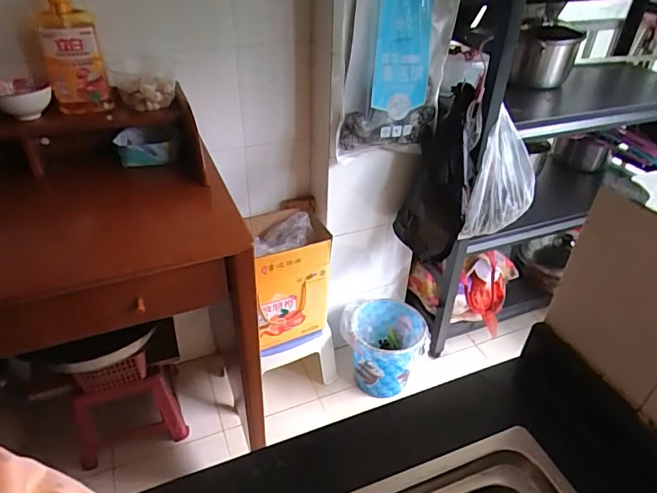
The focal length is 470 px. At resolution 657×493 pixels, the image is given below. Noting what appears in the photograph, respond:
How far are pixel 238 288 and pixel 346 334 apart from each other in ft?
2.021

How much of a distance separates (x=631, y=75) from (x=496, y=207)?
113.0 cm

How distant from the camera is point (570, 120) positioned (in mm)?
1285

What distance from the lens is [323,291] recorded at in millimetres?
1285

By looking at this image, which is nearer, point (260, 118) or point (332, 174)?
point (260, 118)

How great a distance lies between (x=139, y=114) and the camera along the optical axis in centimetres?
95.9

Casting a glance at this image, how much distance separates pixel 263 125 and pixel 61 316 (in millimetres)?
641

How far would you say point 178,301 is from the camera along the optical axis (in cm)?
83.4

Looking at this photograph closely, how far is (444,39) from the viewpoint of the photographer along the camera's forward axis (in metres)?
1.198

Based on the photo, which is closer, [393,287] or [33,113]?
[33,113]

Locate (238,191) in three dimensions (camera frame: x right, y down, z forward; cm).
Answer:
(-25.3, -15.3, 131.1)

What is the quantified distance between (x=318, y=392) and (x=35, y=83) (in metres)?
1.106

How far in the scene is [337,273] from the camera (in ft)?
5.040

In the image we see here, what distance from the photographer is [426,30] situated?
1184mm

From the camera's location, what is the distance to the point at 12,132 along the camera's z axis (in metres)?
0.928

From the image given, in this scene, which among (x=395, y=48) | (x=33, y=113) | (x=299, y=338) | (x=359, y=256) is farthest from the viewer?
(x=359, y=256)

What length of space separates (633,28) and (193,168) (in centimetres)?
176.2

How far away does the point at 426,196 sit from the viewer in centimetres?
126.0

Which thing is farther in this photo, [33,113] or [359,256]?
[359,256]

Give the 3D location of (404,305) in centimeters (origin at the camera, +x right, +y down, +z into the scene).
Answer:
(24.3, 19.1, 150.4)

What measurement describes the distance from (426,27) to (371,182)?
17.34 inches

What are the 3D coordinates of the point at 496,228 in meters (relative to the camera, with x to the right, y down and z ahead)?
(0.435, -0.047, 1.212)

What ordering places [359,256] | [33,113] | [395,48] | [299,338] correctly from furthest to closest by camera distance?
[359,256], [299,338], [395,48], [33,113]
